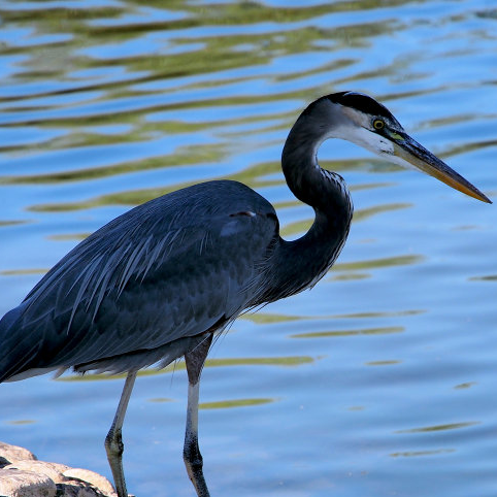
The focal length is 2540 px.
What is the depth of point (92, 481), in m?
13.20
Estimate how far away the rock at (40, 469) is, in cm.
1282.8
